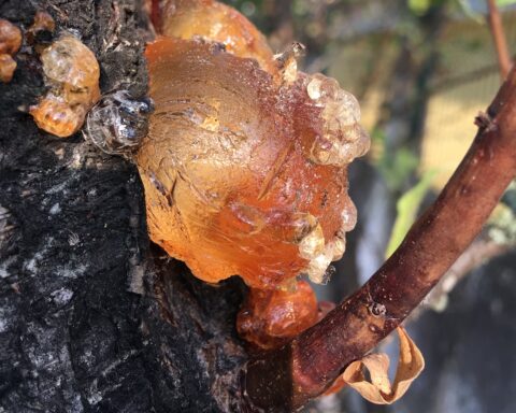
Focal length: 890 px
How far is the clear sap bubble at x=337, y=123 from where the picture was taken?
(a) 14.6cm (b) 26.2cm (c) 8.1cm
(a)
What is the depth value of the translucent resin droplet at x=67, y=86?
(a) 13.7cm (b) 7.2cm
(a)
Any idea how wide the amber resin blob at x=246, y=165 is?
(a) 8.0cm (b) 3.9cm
(b)
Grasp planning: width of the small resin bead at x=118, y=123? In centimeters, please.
0.9cm.
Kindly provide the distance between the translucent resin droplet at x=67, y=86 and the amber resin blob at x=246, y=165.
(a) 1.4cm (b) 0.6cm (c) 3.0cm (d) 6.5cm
(c)
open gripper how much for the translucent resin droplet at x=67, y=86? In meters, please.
0.008m.
